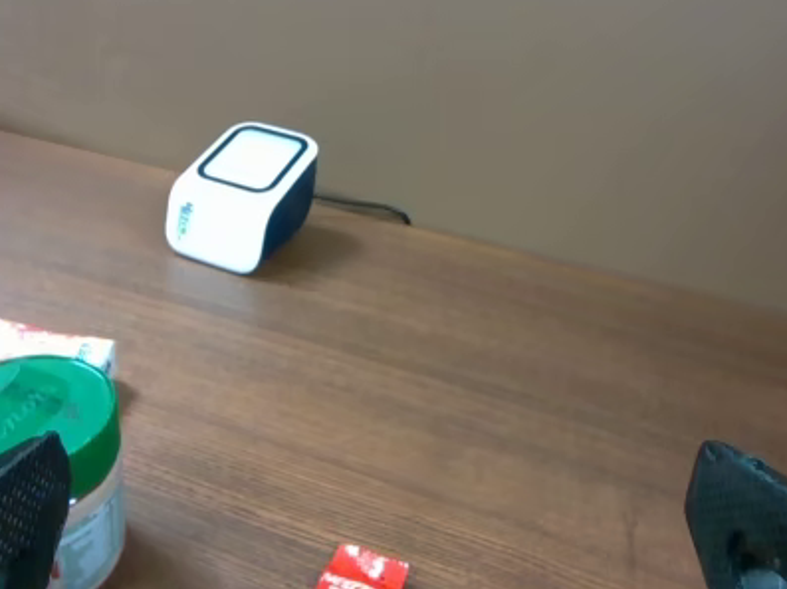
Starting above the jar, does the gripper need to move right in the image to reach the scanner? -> yes
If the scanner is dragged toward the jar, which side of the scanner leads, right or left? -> left
